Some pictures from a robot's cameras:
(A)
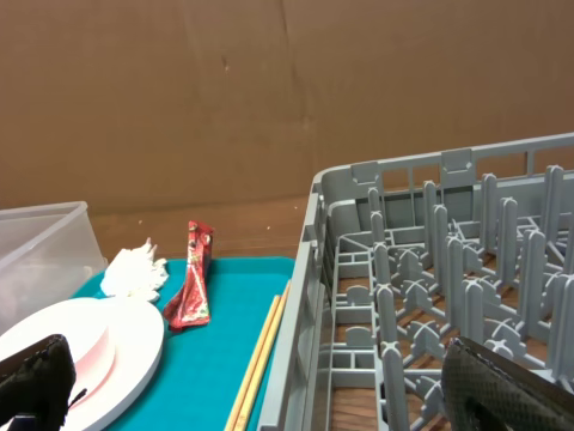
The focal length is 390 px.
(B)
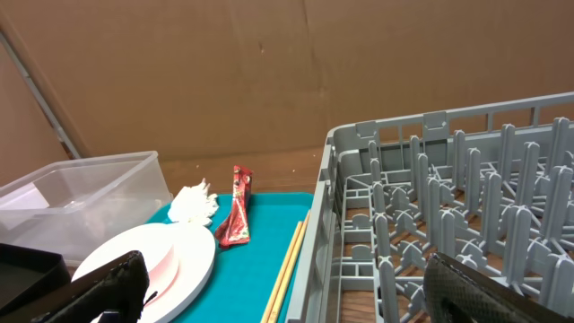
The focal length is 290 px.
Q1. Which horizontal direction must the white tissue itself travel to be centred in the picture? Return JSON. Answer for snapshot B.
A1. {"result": "right"}

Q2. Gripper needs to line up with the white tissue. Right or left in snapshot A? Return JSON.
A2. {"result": "left"}

